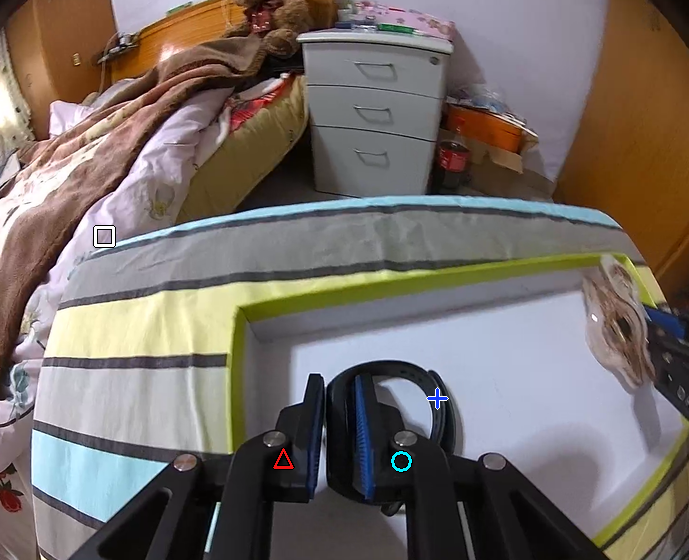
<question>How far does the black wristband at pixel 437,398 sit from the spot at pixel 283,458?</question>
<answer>7.7 cm</answer>
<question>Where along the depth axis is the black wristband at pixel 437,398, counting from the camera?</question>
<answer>11.7 cm</answer>
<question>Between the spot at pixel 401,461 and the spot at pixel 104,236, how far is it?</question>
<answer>42.4 cm</answer>
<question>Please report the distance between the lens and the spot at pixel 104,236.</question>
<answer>29.1 cm</answer>
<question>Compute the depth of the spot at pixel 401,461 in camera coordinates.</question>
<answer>6.5 cm</answer>
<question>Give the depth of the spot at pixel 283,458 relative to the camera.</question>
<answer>6.6 cm</answer>
